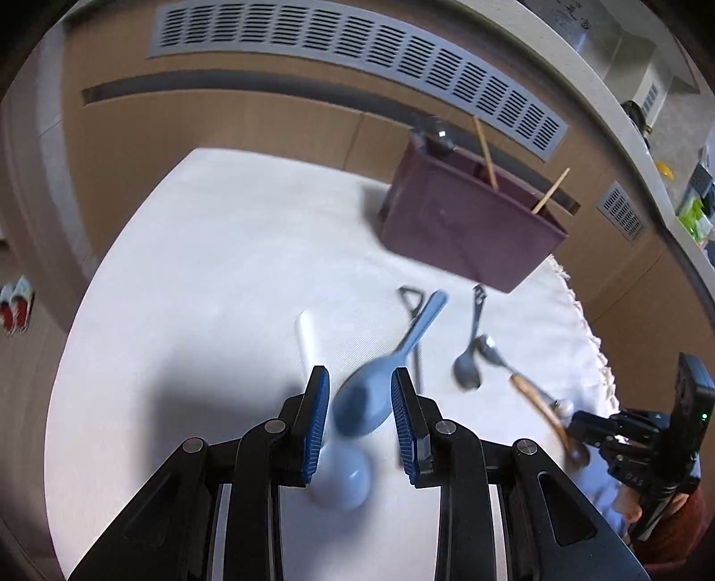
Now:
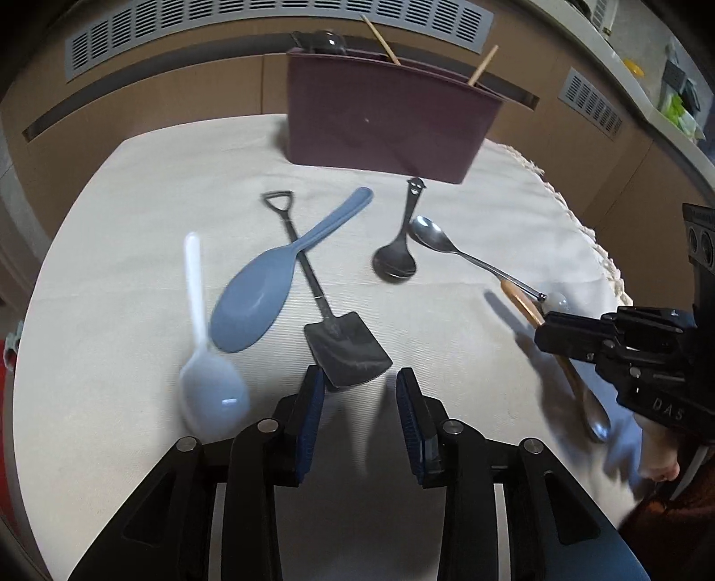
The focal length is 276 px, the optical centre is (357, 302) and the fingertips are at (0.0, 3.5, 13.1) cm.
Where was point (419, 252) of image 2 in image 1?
[482, 364]
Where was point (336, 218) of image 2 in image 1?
[426, 322]
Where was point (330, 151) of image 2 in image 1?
[413, 242]
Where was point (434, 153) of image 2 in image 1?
[497, 265]
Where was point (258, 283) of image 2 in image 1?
[379, 382]
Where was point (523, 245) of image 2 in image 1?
[548, 356]
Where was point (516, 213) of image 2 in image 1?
[546, 324]
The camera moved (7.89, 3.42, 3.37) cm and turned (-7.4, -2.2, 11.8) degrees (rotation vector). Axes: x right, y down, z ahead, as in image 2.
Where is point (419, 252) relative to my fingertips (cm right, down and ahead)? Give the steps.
Match in image 1: (482, 364)
Lens distortion: too large to triangulate
Depth ≈ 18.2 cm
Right of the camera ≈ 4.2 cm
Down from the camera ≈ -3.4 cm
From the fingertips = (right, down, depth) − fingertips = (4.2, -3.4, 18.2) − (0.0, 3.5, 13.1) = (4.2, -6.9, 5.1) cm
Would the fingertips close on that exact spot? no
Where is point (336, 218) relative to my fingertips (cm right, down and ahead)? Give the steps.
Match in image 1: (426, 322)
Lens distortion: small
With the camera's turn undone = (426, 322) rotated by (7.4, 2.2, -11.8) degrees = (436, 271)
Disparity in x = 436 − 336 = 100 px
Pixels from centre = 436 − 357 = 79 px
Depth = (focal length × move right − pixels from centre × move ahead) ÷ disparity = (276 × 7.89 − 79 × 3.37) ÷ 100 = (2177.64 − 266.23) ÷ 100 = 1911.41 ÷ 100 = 19.1 cm
Right of the camera ≈ -1.5 cm
Down from the camera ≈ -6.0 cm
From the fingertips = (right, down, depth) − fingertips = (-1.5, -6.0, 19.1) − (0.0, 3.5, 13.1) = (-1.5, -9.5, 6.0) cm
Would the fingertips close on that exact spot? no
